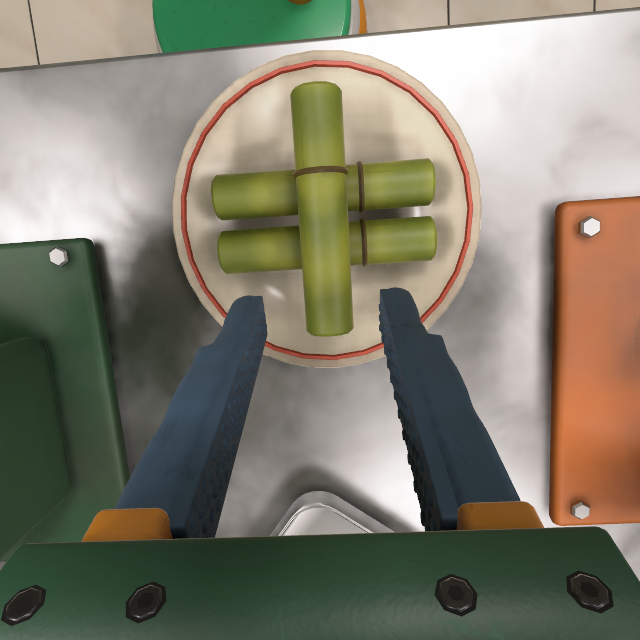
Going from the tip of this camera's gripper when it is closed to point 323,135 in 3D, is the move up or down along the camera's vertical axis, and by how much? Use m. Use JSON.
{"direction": "up", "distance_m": 0.079}

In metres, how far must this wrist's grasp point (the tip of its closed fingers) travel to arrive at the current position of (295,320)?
0.097

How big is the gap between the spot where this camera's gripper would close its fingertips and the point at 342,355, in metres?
0.092

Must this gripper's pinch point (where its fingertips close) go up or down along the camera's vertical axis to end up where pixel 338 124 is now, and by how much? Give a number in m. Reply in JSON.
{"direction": "up", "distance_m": 0.086}

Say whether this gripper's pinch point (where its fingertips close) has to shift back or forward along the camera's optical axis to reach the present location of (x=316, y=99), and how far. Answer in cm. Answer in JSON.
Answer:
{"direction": "forward", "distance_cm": 2.7}

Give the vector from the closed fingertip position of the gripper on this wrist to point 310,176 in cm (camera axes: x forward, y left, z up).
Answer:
(3.4, 0.5, 6.2)

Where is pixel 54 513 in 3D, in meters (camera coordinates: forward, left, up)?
(0.290, 0.173, -0.126)

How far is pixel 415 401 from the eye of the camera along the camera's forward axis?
0.102 meters

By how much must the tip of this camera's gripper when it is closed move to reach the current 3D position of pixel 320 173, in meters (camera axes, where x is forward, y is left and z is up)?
(0.033, 0.001, 0.063)

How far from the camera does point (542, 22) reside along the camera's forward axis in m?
0.240

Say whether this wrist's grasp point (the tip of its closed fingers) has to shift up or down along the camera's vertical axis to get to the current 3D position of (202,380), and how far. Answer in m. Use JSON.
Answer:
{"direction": "down", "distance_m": 0.019}

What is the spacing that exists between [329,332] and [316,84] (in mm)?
111

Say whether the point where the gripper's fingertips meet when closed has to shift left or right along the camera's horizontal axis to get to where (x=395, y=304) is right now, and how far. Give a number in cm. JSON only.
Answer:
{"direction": "right", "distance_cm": 2.4}

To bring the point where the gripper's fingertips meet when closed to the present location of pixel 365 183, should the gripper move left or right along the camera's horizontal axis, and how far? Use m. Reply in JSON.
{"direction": "right", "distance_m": 0.022}

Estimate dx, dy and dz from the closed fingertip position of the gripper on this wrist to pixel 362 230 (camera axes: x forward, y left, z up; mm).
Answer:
(61, -21, 43)

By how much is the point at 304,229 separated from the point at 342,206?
2.1cm

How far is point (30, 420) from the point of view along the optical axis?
0.809 ft

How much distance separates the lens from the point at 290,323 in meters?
0.263

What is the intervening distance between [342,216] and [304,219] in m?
0.018

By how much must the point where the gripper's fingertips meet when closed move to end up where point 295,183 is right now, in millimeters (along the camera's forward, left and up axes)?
(58, 13, 67)
